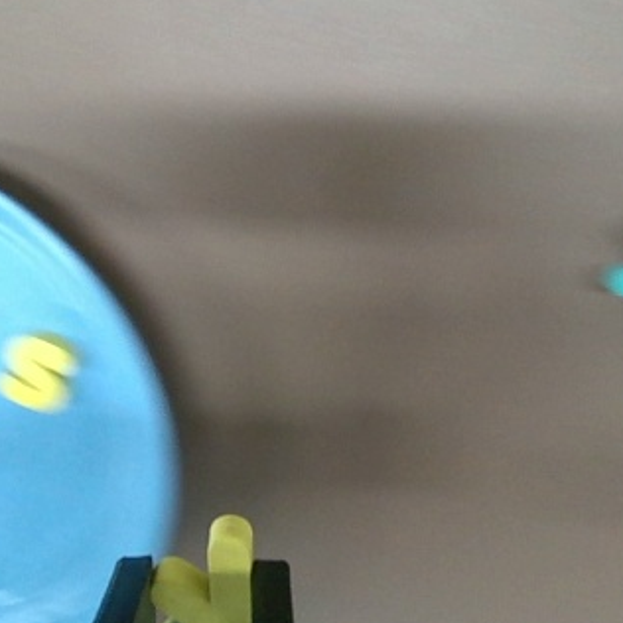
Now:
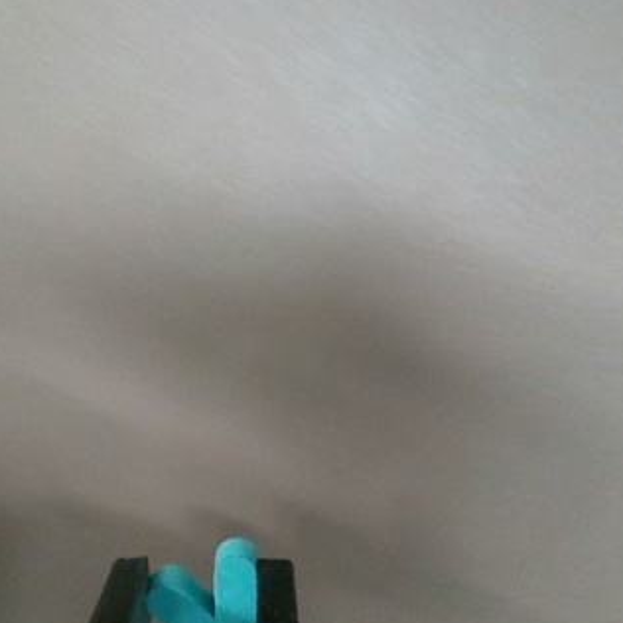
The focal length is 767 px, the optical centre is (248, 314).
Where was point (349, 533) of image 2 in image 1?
[567, 191]
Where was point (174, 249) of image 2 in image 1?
out of view
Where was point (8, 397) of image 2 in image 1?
[210, 189]
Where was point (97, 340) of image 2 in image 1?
[272, 101]
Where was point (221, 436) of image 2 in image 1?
[417, 146]
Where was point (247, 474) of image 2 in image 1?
[453, 173]
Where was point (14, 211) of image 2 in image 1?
[154, 10]
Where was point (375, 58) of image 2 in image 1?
out of view
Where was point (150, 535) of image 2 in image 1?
[381, 266]
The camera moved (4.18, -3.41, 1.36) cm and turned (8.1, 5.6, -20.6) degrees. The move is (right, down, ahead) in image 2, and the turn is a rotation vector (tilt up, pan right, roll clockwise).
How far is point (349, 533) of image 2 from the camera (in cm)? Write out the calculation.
Same point in image 1: (567, 191)
Lens distortion: small
With the camera's turn undone = (567, 191) rotated by (-8.1, -5.6, 20.6) degrees = (486, 403)
Parallax in x = 486 - 349 = 137 px
Pixels from centre = 486 - 248 = 238 px
Depth = (focal length · move right - pixels from centre · move ahead) / parallax = (767 · 4.18 - 238 · 1.36) / 137 = (3206.06 - 323.68) / 137 = 2882.38 / 137 = 21.0 cm
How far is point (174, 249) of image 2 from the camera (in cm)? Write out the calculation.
Same point in image 1: out of view, so can't triangulate
Depth by eye ≈ 20.1 cm
